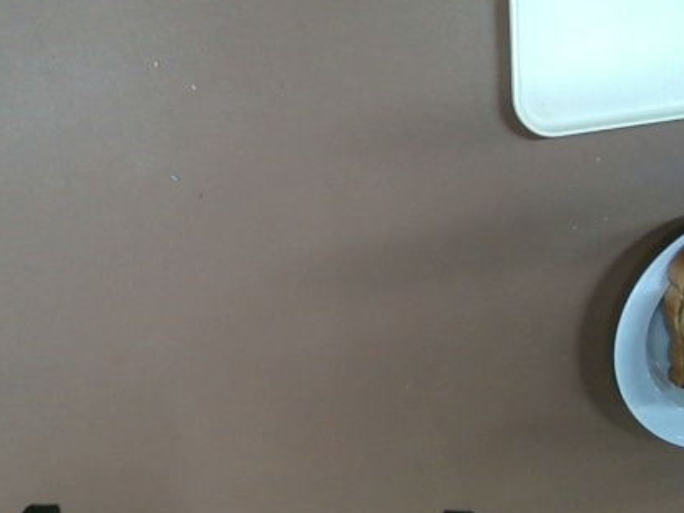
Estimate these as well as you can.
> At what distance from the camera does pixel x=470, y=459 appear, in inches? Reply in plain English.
Relative to the camera, pixel x=470, y=459 sits at a depth of 23.5 inches.
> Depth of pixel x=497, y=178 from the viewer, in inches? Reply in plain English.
Pixel x=497, y=178 lies at roughly 21.2 inches from the camera.
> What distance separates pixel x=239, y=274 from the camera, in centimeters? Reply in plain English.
Pixel x=239, y=274 lies at roughly 53.1 centimeters from the camera.
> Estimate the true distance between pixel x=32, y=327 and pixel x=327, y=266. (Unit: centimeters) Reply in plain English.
In the real scene, pixel x=32, y=327 and pixel x=327, y=266 are separated by 25.3 centimeters, point to point.
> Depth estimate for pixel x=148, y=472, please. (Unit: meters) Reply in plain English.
From the viewpoint of this photo, pixel x=148, y=472 is 0.561 meters away.
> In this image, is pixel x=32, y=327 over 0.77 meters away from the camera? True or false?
False
